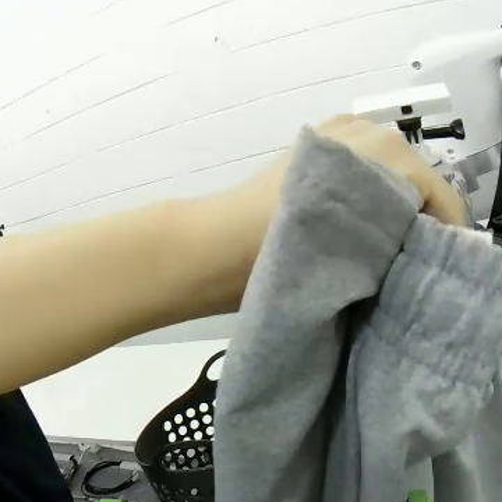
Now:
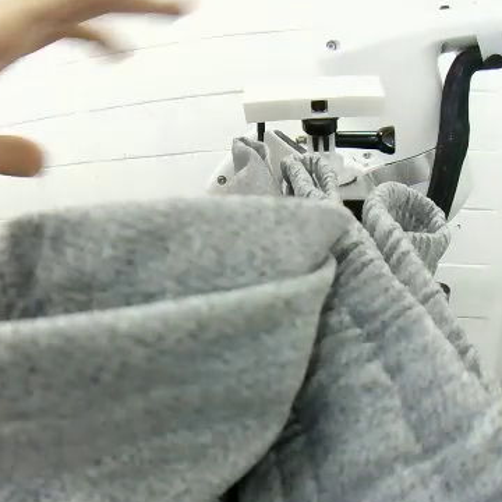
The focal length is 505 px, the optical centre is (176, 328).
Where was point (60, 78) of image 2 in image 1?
[161, 138]
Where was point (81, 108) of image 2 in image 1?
[184, 164]
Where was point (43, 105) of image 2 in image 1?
[148, 164]
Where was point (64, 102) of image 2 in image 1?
[168, 160]
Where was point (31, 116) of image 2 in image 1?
[137, 175]
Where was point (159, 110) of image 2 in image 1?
[257, 160]
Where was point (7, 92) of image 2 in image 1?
[112, 154]
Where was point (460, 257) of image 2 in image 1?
out of view
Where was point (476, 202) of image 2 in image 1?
out of view
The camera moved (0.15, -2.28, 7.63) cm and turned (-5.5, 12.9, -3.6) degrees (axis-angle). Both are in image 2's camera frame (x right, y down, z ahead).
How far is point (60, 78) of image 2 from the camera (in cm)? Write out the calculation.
In image 1: (161, 138)
Lens distortion: too large to triangulate
Depth ≈ 128.5 cm
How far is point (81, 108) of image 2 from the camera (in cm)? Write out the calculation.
In image 1: (184, 164)
Lens distortion: too large to triangulate
Depth ≈ 131.4 cm
